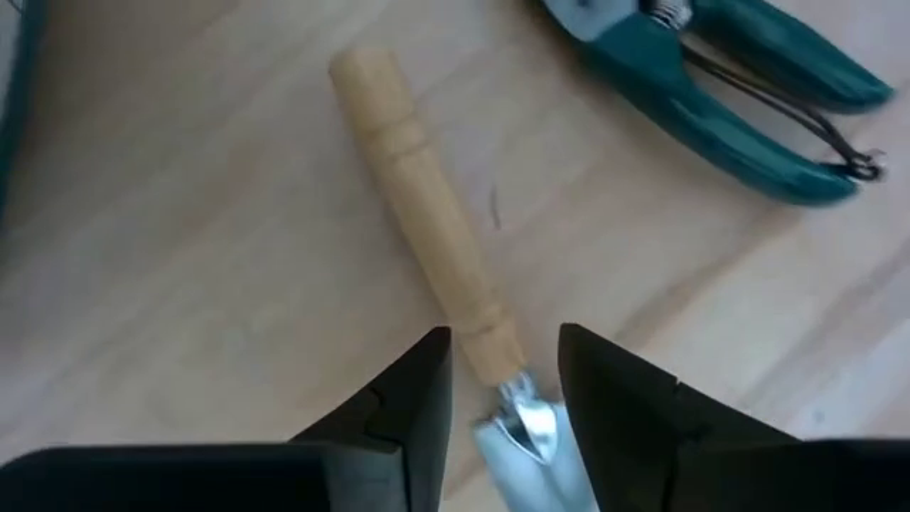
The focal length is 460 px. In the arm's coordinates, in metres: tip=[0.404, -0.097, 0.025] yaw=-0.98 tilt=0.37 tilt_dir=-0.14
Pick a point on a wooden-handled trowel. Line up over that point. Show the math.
Wooden-handled trowel: pixel (526, 438)
Where the gripper would land: (486, 330)
Gap right in the picture ≈ 0.014 m
Gap up in the picture ≈ -0.033 m
Picture right, in the arm's axes = (cos(yaw), sin(yaw)) = (cos(-0.98), sin(-0.98)) = (0.557, -0.830)
Picture up, in the arm's axes = (-sin(yaw), cos(yaw)) = (0.830, 0.557)
Move = gap right * picture right + gap up * picture up = 0.014 * (0.557, -0.830) + (-0.033) * (0.830, 0.557) = (-0.020, -0.030) m
Target = tip + move = (0.404, -0.097) + (-0.020, -0.030) = (0.384, -0.127) m
Length of the move = sqrt((-0.020)^2 + (-0.030)^2) = 0.036 m
Lined up before moving (within 0.02 m)? 0.036 >= 0.02, so no
